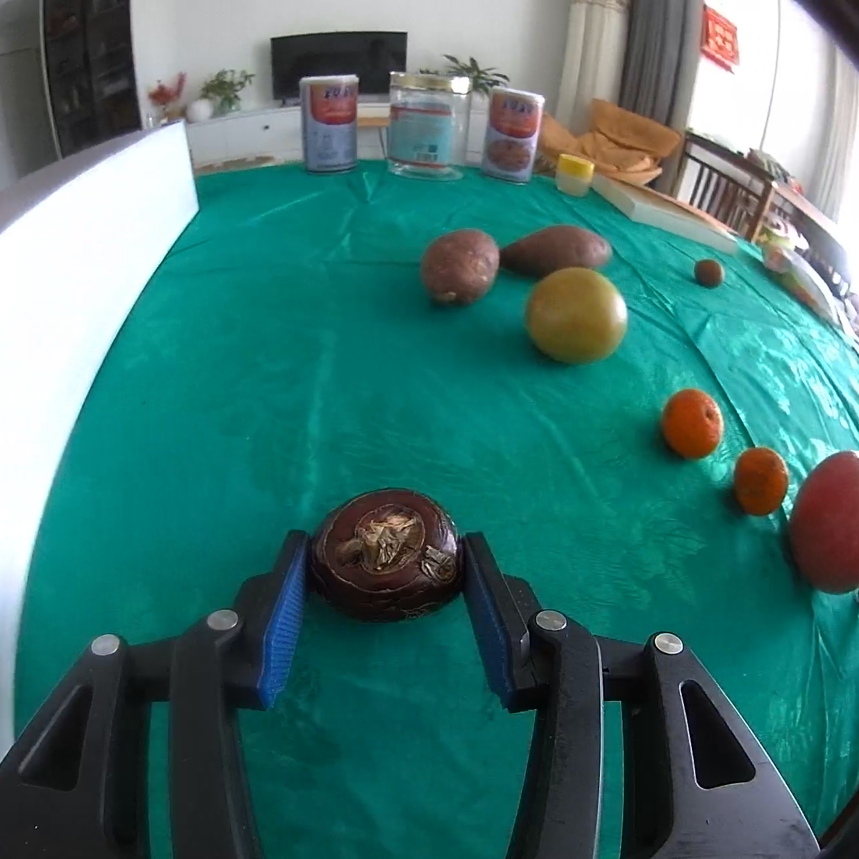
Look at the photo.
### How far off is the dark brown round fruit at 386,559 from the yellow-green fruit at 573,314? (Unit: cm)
Around 13.7 centimetres, point to point.

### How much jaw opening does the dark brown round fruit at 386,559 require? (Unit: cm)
Roughly 3.8 centimetres.

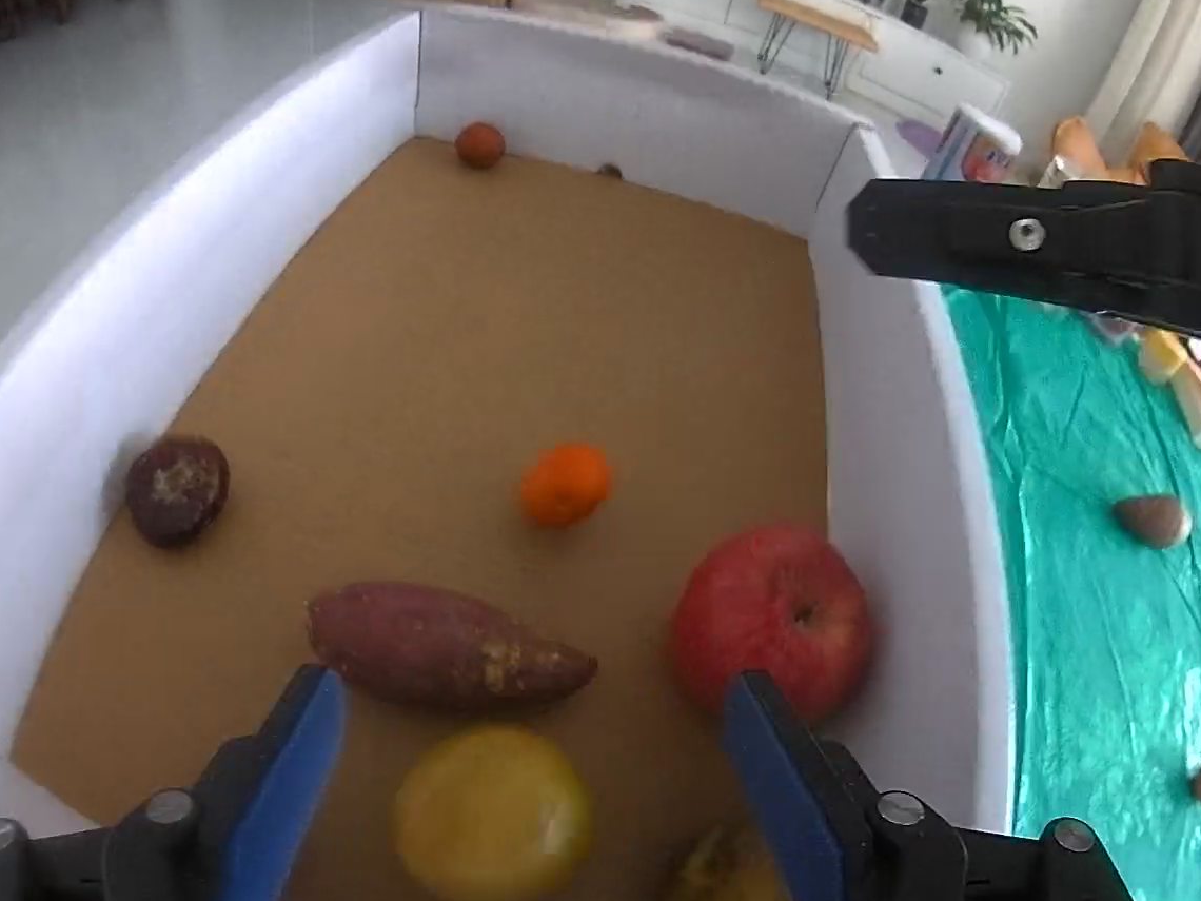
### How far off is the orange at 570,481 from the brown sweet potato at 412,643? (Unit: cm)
Around 8.3 centimetres, point to point.

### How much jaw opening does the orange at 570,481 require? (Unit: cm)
Roughly 3.7 centimetres.

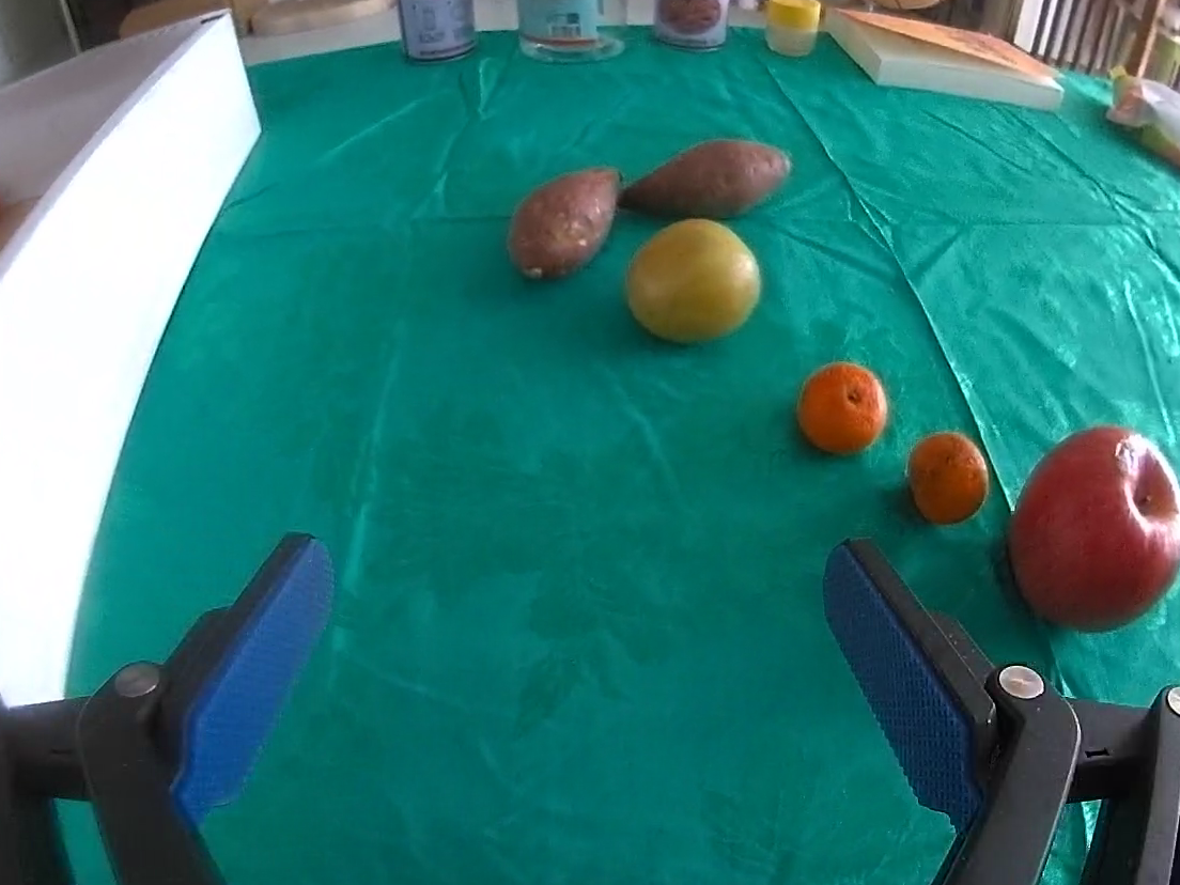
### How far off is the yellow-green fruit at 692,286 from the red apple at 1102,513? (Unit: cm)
Around 16.6 centimetres, point to point.

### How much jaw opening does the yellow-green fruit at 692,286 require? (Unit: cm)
Roughly 5.0 centimetres.

